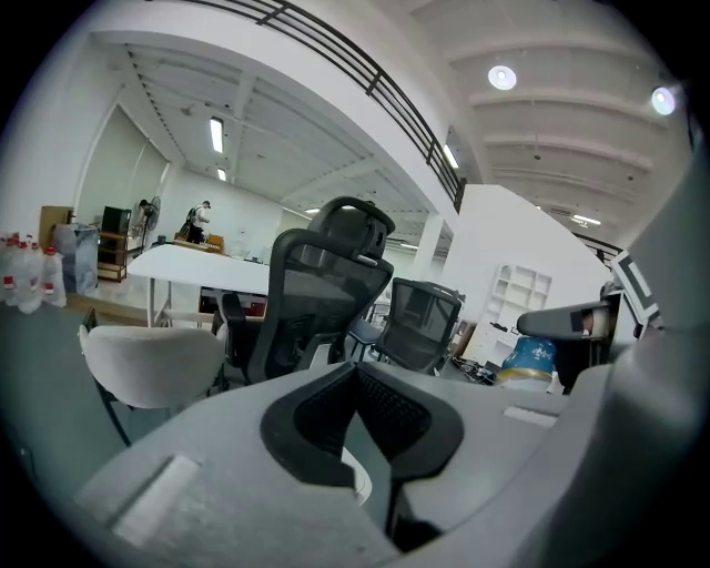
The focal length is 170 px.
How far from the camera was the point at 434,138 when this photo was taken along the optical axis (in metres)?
2.296

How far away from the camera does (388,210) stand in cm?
421.8

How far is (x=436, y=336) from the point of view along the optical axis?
98.2 centimetres

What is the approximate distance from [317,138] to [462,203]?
3357 mm

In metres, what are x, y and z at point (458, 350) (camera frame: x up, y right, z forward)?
(-1.163, 1.778, 2.440)

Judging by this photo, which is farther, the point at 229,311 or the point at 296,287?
the point at 229,311

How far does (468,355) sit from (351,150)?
12.520ft

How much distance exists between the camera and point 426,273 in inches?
118.43

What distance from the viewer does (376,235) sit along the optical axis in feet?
1.632

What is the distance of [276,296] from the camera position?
461 millimetres

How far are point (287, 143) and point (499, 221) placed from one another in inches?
167.52

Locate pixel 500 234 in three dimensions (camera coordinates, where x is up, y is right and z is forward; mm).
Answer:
(922, 2918, 2621)

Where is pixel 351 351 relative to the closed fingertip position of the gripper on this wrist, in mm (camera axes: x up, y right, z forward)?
(-771, -33, 1775)

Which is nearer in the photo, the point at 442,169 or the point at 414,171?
the point at 414,171

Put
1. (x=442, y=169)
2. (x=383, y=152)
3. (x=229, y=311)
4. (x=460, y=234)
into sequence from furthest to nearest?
(x=460, y=234), (x=442, y=169), (x=383, y=152), (x=229, y=311)

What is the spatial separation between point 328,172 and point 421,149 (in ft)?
5.970

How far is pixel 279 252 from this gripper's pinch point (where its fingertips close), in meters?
0.380

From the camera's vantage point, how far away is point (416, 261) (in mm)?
3006

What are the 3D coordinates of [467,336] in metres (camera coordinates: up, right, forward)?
(-0.948, 1.947, 2.458)

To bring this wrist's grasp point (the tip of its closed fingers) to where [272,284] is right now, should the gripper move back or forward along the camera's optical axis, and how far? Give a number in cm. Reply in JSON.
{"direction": "forward", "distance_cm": 33.3}

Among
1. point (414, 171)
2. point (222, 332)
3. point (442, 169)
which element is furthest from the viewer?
point (442, 169)

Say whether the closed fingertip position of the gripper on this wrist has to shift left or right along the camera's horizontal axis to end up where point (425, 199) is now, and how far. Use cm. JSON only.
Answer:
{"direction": "right", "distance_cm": 119.2}

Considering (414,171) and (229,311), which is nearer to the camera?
(229,311)

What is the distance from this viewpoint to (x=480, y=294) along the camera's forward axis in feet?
8.924

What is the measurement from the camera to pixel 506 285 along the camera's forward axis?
2422mm

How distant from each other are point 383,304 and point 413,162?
2.257m

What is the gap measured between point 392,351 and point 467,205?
3.845 metres
